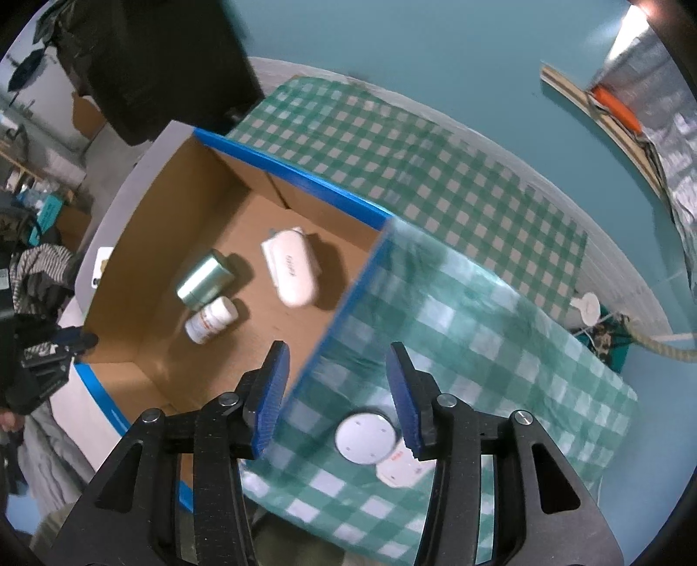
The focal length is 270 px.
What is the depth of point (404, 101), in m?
0.665
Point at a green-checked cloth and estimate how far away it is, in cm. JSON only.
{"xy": [490, 348], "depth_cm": 25.6}
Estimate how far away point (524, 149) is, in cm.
53.3
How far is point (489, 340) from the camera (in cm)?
25.7
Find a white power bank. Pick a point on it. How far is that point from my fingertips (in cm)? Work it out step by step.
Where the fingertips would meet: at (339, 356), depth ≈ 12.9 cm
White power bank: at (294, 268), depth ≈ 23.6 cm
Ahead = object depth − fingertip depth = 23.6 − 12.9 = 10.7 cm
Right of the fingertips ≈ -3.9 cm
Down from the fingertips ≈ -4.8 cm
Distance = √(ahead² + right² + down²) = √(10.7² + (-3.9)² + (-4.8)²) = 12.4 cm
